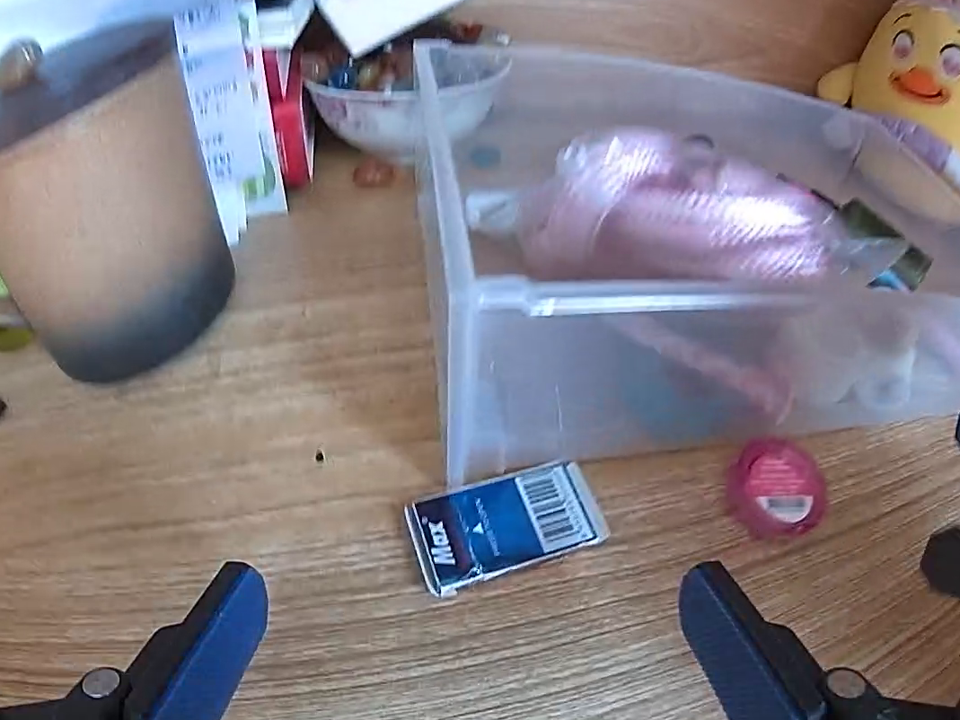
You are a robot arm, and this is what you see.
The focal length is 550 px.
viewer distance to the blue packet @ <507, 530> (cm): 15
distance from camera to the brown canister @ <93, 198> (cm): 12
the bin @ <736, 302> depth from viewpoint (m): 0.11
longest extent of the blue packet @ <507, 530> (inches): 2
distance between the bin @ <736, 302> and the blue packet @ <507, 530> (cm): 8
